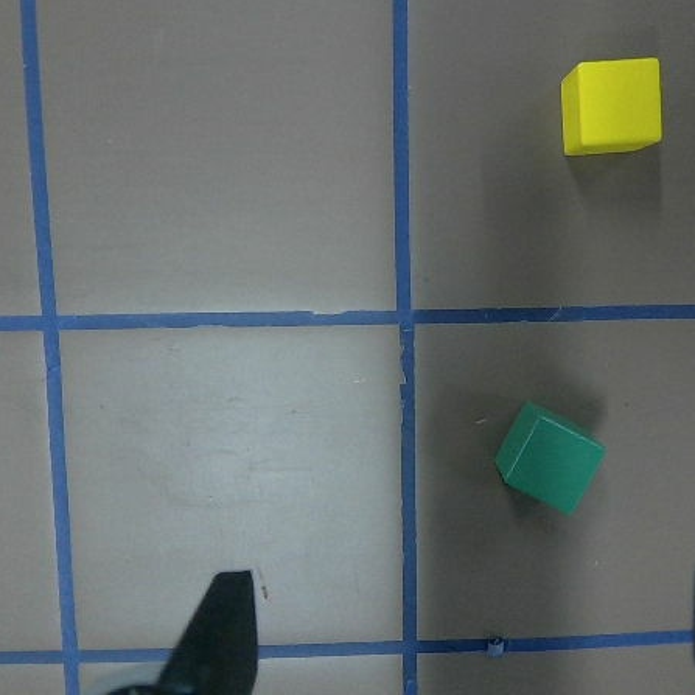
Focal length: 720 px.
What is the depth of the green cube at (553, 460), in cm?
45.5
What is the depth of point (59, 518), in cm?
49.9
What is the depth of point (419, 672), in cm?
52.1
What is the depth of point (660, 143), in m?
0.486
